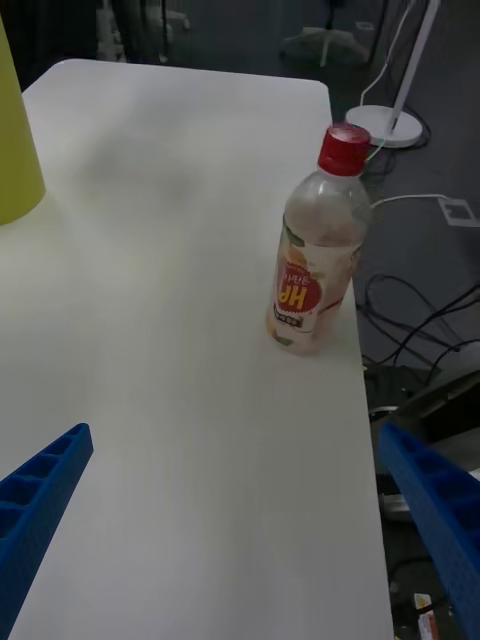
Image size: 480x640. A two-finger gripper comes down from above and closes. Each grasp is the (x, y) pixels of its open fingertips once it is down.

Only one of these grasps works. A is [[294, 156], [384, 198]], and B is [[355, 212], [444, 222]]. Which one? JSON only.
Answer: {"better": "A", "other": "misses"}

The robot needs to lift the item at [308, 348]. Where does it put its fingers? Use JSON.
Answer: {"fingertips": [[298, 179], [379, 184]]}

